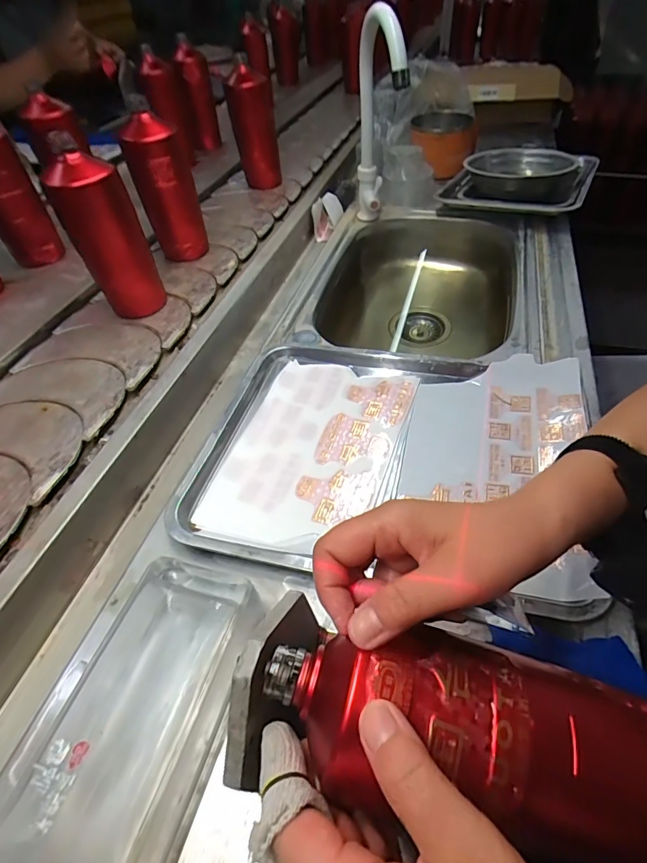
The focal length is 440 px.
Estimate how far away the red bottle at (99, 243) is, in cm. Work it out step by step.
Endpoints: (66, 152), (148, 316)
Physical size: about 23.4 cm
Apparent size = sqrt((148 - 66)^2 + (316 - 152)^2) = 183 px
Depth = focal length * physical size / apparent size = 440 * 23.4 / 183 = 56.3 cm
